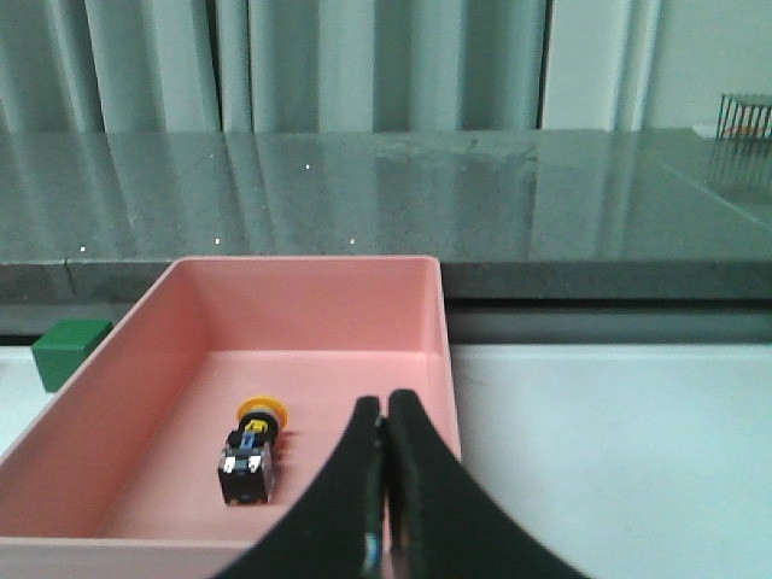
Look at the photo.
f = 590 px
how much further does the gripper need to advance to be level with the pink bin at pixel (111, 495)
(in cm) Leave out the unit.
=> 22.8
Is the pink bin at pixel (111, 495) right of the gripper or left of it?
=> left
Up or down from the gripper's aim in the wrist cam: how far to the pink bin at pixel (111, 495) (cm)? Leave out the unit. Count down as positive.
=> 21.0
